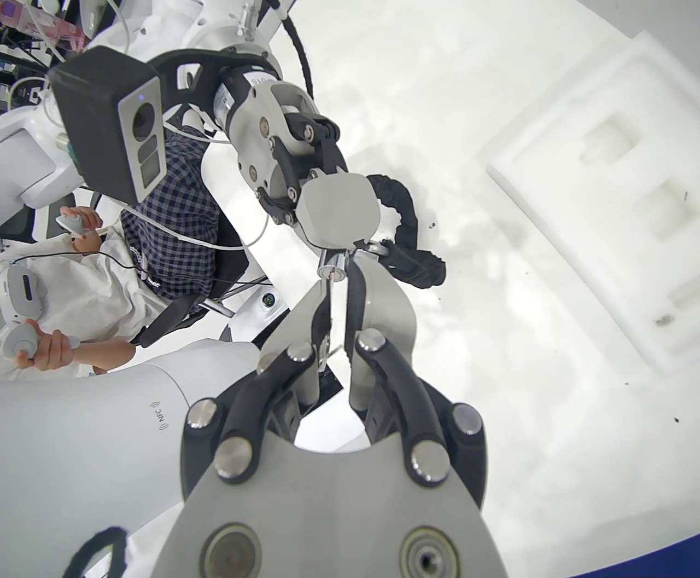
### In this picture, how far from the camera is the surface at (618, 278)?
0.260 meters.

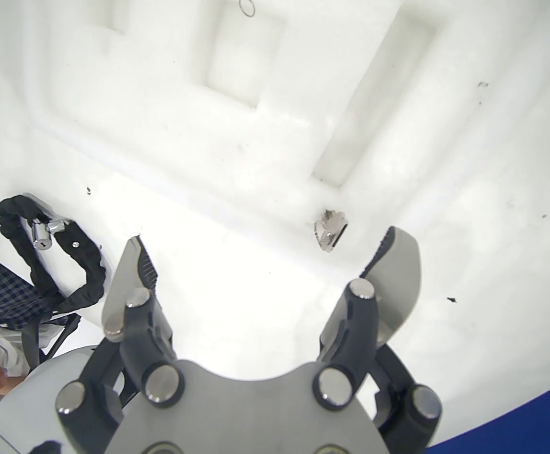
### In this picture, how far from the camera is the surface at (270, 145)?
0.146 meters.

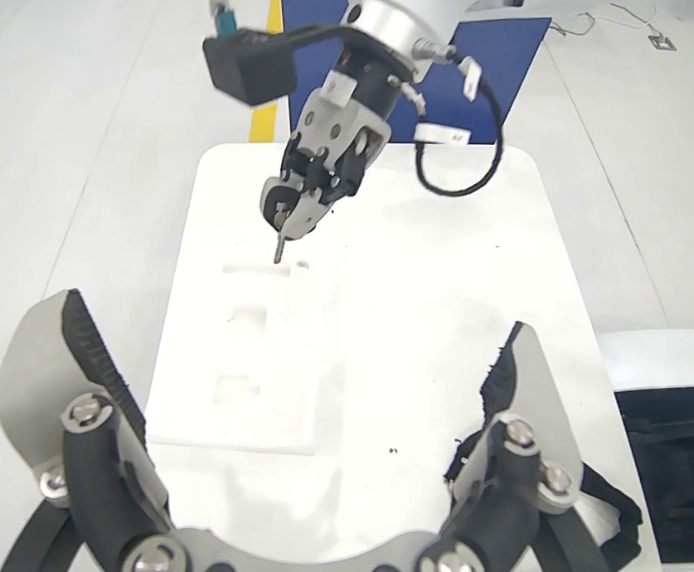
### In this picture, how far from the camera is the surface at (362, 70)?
0.288 meters.

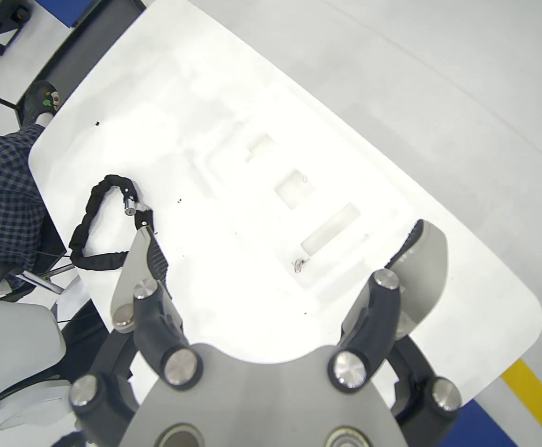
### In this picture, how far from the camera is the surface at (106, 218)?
0.475 meters.

